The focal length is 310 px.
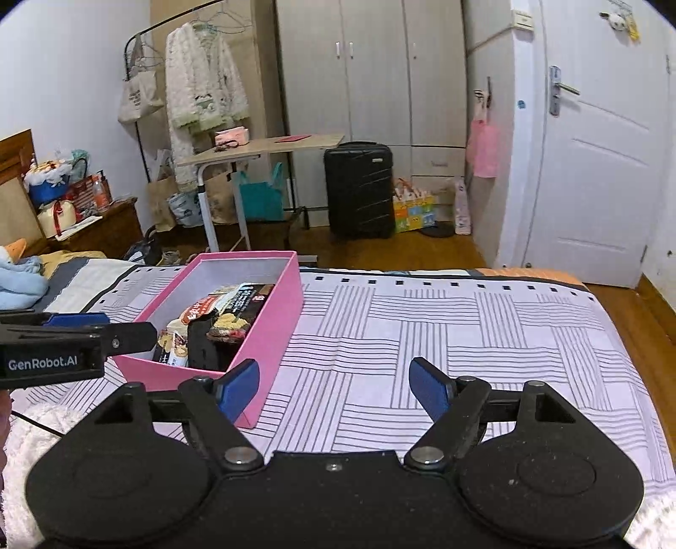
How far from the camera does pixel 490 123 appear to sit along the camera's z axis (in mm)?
1197

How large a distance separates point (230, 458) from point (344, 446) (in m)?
0.32

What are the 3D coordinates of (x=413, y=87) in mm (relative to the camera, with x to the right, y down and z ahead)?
(449, -1143, 1434)

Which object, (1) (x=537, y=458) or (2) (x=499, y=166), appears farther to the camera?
(2) (x=499, y=166)

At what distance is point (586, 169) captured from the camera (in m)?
0.96

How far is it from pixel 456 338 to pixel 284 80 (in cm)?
152.5

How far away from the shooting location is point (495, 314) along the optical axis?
0.50 m

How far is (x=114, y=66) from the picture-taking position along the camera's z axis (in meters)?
1.14

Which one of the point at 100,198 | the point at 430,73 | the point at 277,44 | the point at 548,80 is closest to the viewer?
the point at 548,80

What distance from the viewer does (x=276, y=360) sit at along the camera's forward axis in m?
0.44

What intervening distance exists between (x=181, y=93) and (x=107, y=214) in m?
0.65

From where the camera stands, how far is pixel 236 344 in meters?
0.37

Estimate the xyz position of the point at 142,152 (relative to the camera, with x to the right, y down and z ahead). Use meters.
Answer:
(-1.211, -0.903, 1.601)

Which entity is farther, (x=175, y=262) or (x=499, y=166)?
(x=175, y=262)

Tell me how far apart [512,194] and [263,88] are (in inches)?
57.26

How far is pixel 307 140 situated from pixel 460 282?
774 millimetres

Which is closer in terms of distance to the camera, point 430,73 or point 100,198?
point 100,198

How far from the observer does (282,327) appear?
0.46 meters

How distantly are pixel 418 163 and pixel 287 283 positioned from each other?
1.54 meters

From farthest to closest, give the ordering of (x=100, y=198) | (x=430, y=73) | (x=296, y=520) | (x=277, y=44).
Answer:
(x=430, y=73) > (x=277, y=44) > (x=100, y=198) > (x=296, y=520)

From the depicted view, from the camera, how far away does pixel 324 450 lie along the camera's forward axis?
33.3 cm

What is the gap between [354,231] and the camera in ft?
5.70

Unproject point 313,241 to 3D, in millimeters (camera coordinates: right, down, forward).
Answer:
(-105, -300, 1779)
